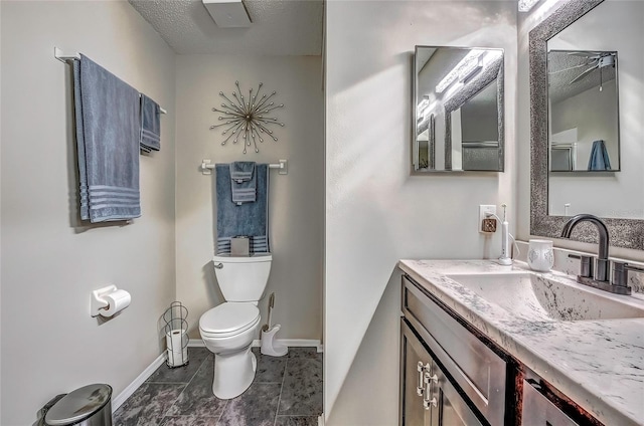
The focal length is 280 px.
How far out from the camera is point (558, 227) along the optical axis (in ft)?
3.77

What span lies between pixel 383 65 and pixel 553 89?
0.72m

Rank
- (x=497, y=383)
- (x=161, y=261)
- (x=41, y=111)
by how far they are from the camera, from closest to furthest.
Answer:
(x=497, y=383), (x=41, y=111), (x=161, y=261)

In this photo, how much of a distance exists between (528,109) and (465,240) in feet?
2.21

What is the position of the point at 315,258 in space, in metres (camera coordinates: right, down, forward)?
(-0.05, 0.38, 2.31)

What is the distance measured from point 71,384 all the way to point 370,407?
141cm

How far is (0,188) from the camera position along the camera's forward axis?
3.39 feet

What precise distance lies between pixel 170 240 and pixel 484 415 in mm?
2225

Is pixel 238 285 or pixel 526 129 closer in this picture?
pixel 526 129

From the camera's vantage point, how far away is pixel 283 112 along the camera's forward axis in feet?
7.47

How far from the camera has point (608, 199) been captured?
0.95m

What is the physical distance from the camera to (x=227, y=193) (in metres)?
2.21

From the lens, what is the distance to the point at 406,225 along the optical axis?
4.38 feet

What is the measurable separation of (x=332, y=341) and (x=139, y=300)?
4.33ft

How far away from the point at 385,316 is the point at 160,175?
1838mm

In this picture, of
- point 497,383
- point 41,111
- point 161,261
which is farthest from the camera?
point 161,261

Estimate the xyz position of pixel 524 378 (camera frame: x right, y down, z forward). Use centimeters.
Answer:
(39, 31, 53)

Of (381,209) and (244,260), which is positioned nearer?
(381,209)

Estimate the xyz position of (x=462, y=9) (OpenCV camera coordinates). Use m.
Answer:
(0.66, -0.96, 1.32)

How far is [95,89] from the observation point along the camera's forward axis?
53.5 inches

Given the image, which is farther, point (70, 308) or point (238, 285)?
point (238, 285)

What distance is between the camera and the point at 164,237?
6.93 feet

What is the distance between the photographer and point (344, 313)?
1318 mm
